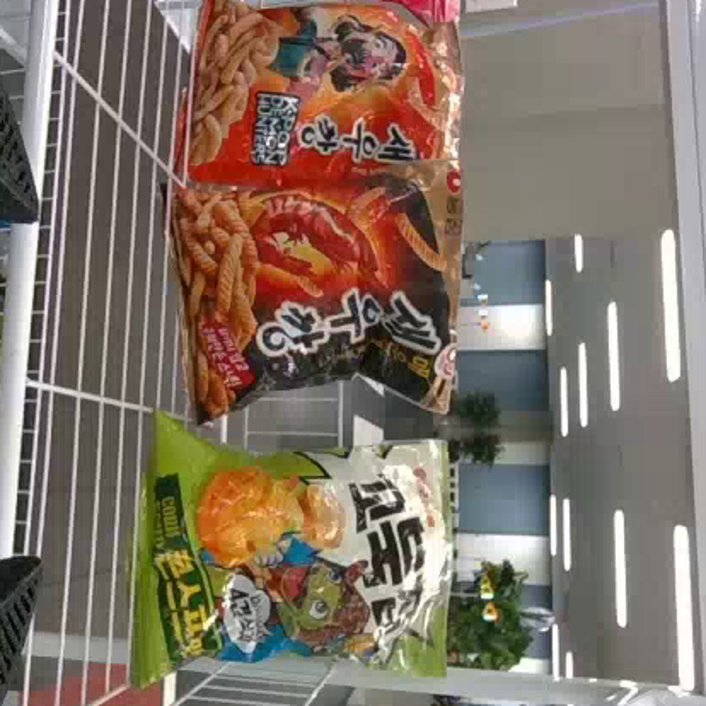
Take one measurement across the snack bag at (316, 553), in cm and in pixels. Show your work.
True size ≈ 21.8 cm
Edge pixels: (136, 549), (451, 556)
Apparent size = √((451 − 136)² + (556 − 549)²) = 315 px
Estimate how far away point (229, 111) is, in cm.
47.9
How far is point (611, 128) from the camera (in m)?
1.51
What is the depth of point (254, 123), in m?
0.48
